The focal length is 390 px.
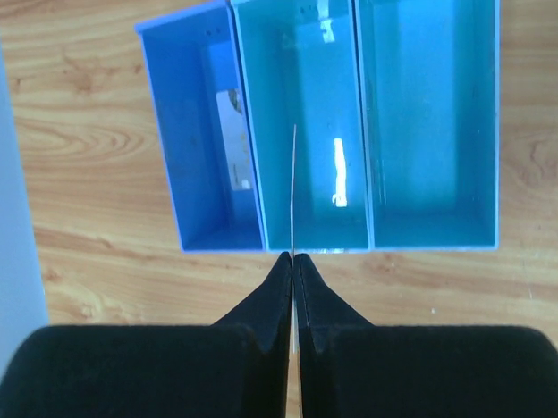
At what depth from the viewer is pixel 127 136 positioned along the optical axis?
1.284 feet

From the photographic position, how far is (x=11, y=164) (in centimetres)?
46.6

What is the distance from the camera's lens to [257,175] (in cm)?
26.6

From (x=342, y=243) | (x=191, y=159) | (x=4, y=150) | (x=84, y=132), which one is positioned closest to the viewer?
(x=342, y=243)

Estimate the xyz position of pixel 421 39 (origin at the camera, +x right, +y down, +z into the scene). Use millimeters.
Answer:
(102, -122, 272)

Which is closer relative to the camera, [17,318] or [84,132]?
[84,132]

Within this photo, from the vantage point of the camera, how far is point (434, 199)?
29.1cm

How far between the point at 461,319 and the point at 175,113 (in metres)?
0.281

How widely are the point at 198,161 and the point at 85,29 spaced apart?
0.623 feet

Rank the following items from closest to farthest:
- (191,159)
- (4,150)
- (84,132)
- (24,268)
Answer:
(191,159) < (84,132) < (4,150) < (24,268)

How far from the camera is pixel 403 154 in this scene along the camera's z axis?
29.3 centimetres

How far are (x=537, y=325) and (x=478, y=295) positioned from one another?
0.048 m

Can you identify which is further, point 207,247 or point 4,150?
point 4,150

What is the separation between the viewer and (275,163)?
289mm

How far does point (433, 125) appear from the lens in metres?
0.280

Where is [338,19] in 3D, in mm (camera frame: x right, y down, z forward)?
(45, -144, 291)

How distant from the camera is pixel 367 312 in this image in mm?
334

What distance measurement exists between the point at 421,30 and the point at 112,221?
34.9 centimetres

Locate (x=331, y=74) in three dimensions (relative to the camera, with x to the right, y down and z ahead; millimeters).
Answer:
(41, -105, 301)

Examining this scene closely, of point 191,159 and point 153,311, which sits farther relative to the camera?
point 153,311

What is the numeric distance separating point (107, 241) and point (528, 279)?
1.332ft

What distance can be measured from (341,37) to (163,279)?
0.293m

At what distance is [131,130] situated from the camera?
0.388 m
